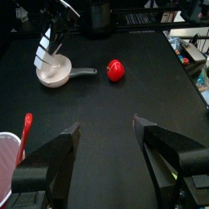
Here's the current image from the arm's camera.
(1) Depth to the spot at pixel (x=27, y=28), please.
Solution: About 68 cm.
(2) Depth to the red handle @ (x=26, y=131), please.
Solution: About 16 cm.
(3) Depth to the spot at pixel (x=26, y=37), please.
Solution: About 62 cm.
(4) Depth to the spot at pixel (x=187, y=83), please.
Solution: About 45 cm.
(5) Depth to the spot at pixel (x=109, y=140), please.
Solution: About 34 cm.
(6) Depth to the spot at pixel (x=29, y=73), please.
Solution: About 49 cm.
